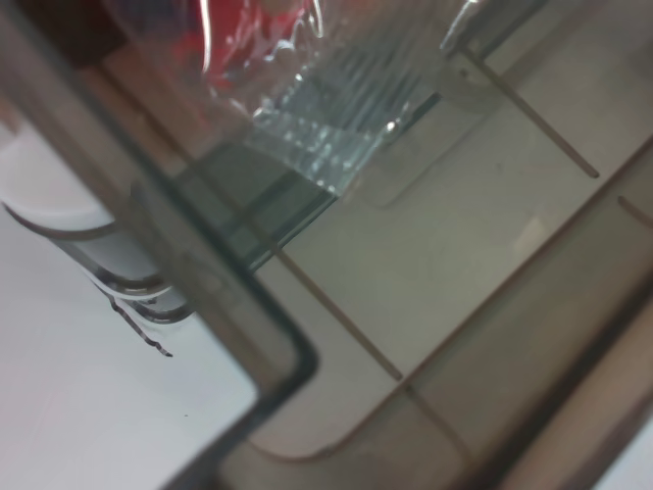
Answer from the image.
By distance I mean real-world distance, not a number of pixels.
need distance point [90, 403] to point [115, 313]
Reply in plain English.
Just about 2.0 in.
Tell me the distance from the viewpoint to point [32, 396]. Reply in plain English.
Approximately 13.3 in.
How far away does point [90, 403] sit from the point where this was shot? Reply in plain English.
Looks like 13.3 in.
